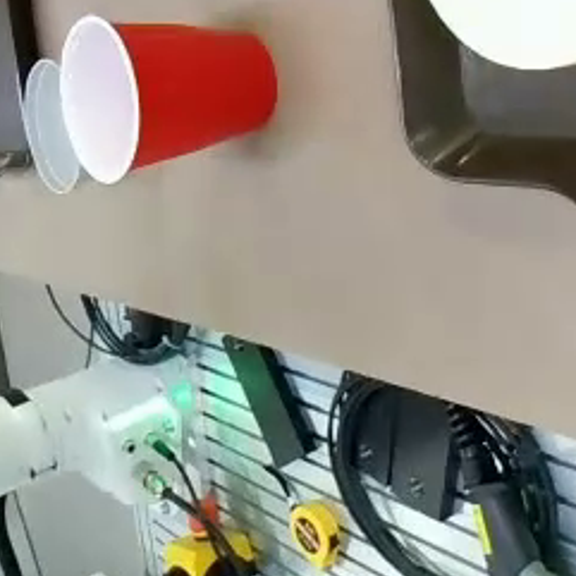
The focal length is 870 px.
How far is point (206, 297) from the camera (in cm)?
64.6
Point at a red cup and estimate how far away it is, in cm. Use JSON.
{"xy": [154, 92], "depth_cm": 44.2}
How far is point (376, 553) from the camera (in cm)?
80.3
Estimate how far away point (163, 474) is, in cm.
103.6
